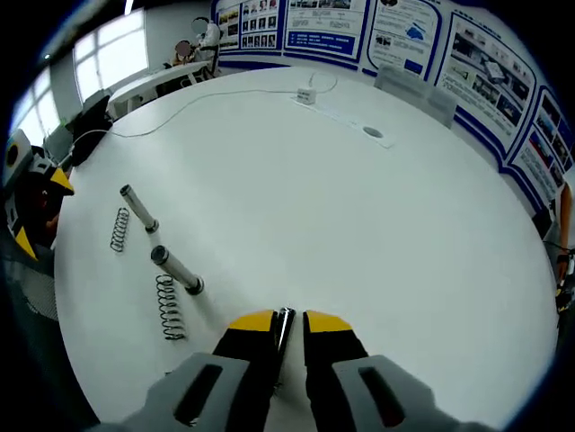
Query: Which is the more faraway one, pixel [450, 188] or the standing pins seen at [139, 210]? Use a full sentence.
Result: Given pixel [450, 188] and the standing pins seen at [139, 210], the farther one from the lens is pixel [450, 188].
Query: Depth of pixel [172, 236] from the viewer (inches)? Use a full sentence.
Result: Pixel [172, 236] sits 6.1 in from the camera.
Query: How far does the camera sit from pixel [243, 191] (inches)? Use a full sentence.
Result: Pixel [243, 191] is at a depth of 7.7 in.
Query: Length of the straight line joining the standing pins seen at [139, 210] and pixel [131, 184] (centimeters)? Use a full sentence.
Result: The straight-line distance between the standing pins seen at [139, 210] and pixel [131, 184] is 11.5 cm.
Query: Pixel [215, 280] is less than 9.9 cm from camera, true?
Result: nope
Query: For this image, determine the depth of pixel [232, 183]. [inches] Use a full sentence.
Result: Pixel [232, 183] sits 7.9 in from the camera.
